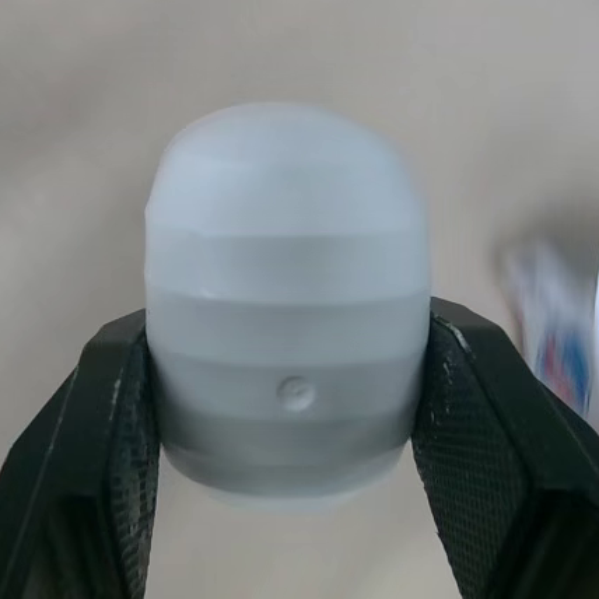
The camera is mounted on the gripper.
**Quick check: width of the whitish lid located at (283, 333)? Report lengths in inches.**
~1.6 in

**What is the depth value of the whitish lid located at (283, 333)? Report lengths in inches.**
~2.8 in

